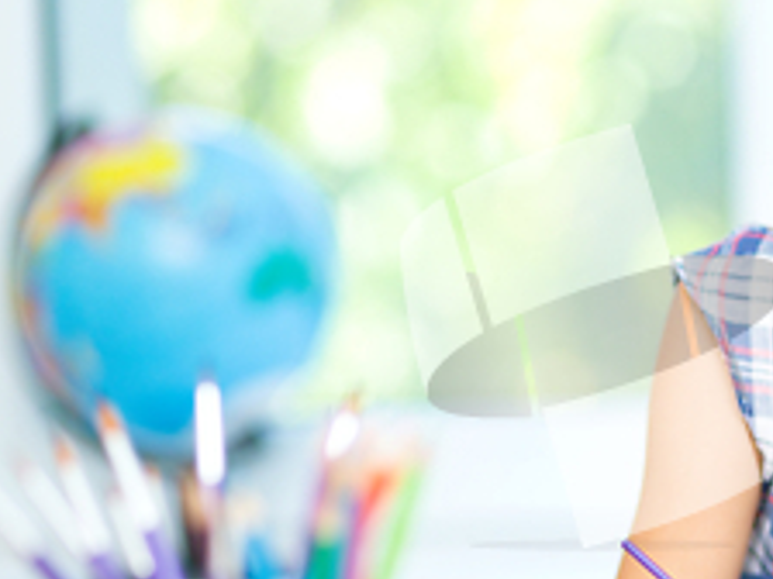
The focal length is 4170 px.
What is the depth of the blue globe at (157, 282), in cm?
341.3
